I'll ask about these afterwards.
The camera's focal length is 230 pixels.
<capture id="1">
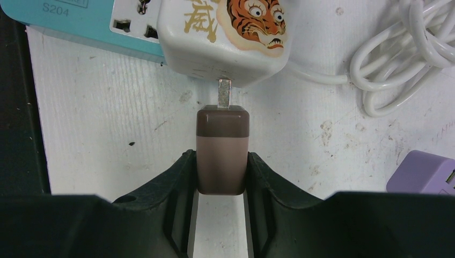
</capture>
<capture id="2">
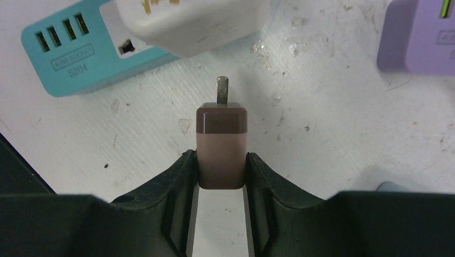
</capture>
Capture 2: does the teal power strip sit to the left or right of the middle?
left

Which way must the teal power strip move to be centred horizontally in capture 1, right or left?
right

